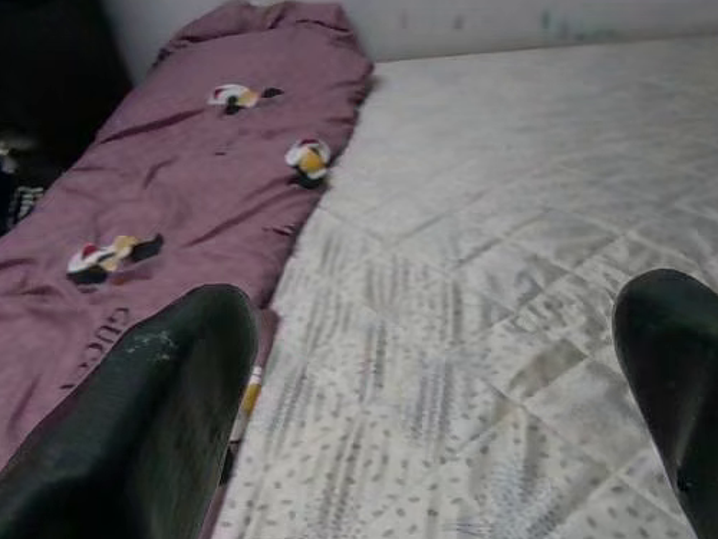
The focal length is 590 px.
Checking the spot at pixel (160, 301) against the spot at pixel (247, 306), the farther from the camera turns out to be the spot at pixel (160, 301).
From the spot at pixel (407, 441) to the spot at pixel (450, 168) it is 48.5 cm.
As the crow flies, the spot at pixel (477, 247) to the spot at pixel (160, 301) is 36.6 cm.
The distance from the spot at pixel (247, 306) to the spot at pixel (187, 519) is 3.7 cm.
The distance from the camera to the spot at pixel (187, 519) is 7.9 cm.
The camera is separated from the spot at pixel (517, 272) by 64.3 cm.
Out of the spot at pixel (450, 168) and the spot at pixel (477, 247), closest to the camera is the spot at pixel (477, 247).
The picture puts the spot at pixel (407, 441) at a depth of 48.7 cm.
